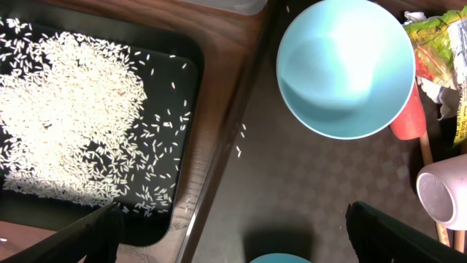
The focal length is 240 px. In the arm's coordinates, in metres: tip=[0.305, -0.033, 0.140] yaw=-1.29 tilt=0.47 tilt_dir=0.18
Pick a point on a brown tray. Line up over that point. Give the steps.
Brown tray: at (292, 183)
Spot straight below the gripper: (226, 166)
Gap right in the image ~ 0.069 m
Gap up in the image ~ -0.016 m
Image right, in the arm's axes = (cos(yaw), sin(yaw)) = (cos(-1.29), sin(-1.29)) = (0.277, -0.961)
Image up, in the arm's axes = (-sin(yaw), cos(yaw)) = (0.961, 0.277)
Move = gap right * image right + gap up * image up = 0.069 * (0.277, -0.961) + (-0.016) * (0.961, 0.277) = (0.004, -0.071) m
Goal = tip + move = (0.305, -0.033) + (0.004, -0.071) = (0.309, -0.104) m
Distance to move = sqrt(0.004**2 + (-0.071)**2) = 0.071 m
Already lined up (within 0.02 m)? 0.071 >= 0.02, so no
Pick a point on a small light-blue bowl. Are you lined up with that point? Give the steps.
Small light-blue bowl: at (346, 69)
Spot straight below the gripper: (226, 166)
Gap right in the image ~ 0.120 m
Gap up in the image ~ 0.100 m
Image right, in the arm's axes = (cos(yaw), sin(yaw)) = (cos(-1.29), sin(-1.29)) = (0.277, -0.961)
Image up, in the arm's axes = (-sin(yaw), cos(yaw)) = (0.961, 0.277)
Move = gap right * image right + gap up * image up = 0.120 * (0.277, -0.961) + 0.100 * (0.961, 0.277) = (0.129, -0.088) m
Goal = tip + move = (0.305, -0.033) + (0.129, -0.088) = (0.434, -0.121) m
Distance to move = sqrt(0.129**2 + (-0.088)**2) = 0.156 m
Lined up (within 0.02 m)? 0.156 >= 0.02, so no
